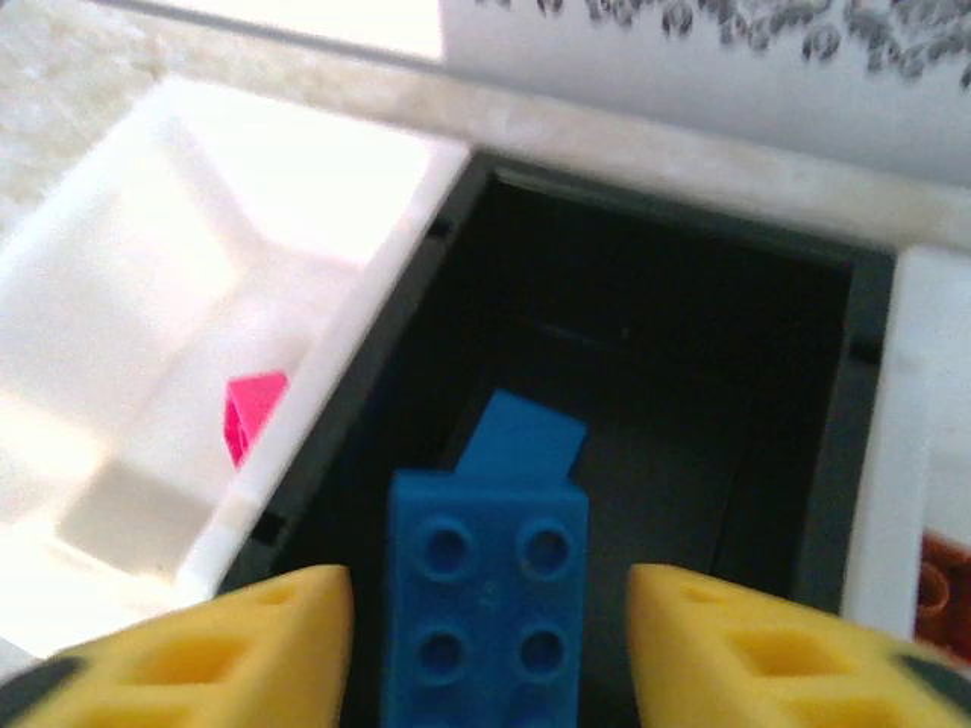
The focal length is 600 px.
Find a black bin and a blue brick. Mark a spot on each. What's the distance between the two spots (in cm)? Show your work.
Black bin: at (683, 381), depth ≈ 22.1 cm
Blue brick: at (486, 563), depth ≈ 7.8 cm
Gap in the image plane ≈ 7.6 cm
Depth gap = 22.1 - 7.8 = 14.3 cm
Total distance = sqrt(gap in the image plane^2 + depth gap^2) = sqrt(7.6^2 + 14.3^2) = 16.2 cm
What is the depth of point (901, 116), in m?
0.25
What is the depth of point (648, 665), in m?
0.08
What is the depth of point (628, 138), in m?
0.29
